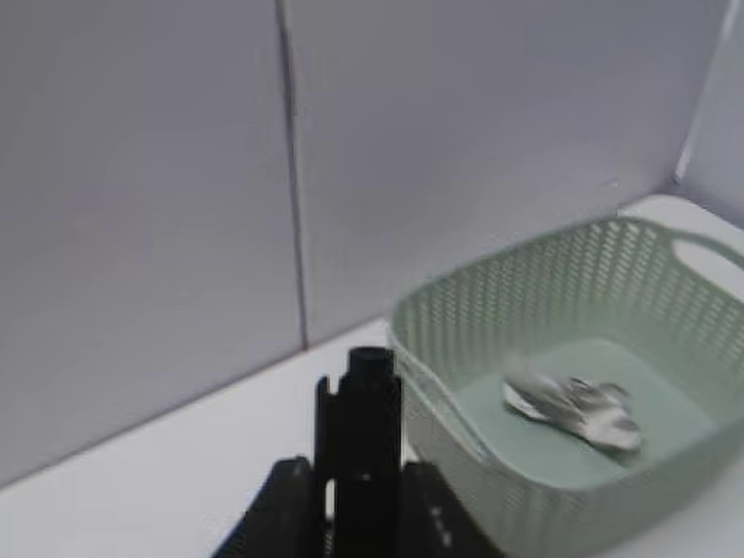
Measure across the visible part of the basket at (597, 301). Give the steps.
True size ≈ 17.9 cm
Opposite edges: (535, 240), (670, 510)
Size in the image = √((670 − 535)² + (510 − 240)²) = 302 px
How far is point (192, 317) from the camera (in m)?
0.434
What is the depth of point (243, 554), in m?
0.088
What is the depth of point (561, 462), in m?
0.433
